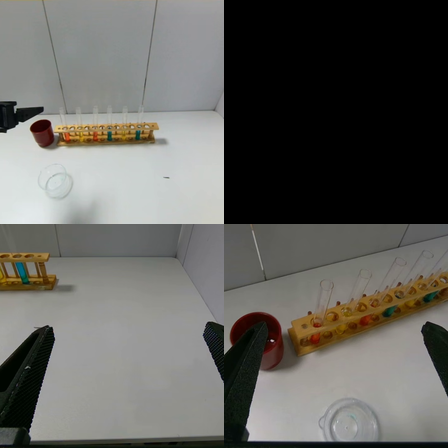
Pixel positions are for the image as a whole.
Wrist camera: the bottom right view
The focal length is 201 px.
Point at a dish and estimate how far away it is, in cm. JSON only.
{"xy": [349, 425], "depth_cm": 35.9}
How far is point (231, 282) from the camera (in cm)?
46.2
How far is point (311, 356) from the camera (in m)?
0.41
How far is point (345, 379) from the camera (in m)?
0.40
